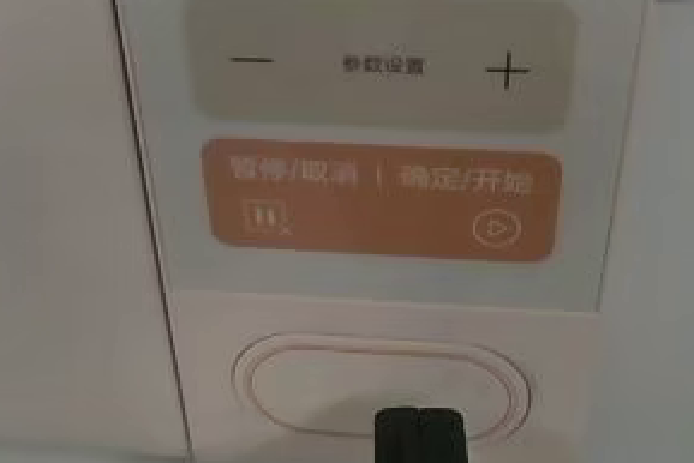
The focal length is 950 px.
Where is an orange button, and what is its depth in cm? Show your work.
Pixel: (378, 200)
Edges: (205, 192), (558, 208)
Span in the image = √((558 - 205)² + (208 - 192)²) = 353 px
Real span ≈ 5.9 cm
Distance = focal length · real span / span in the image = 950 · 5.9 / 353 = 15.9 cm
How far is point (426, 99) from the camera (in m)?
0.15
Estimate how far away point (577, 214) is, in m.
0.16
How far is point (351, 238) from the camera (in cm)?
16.3
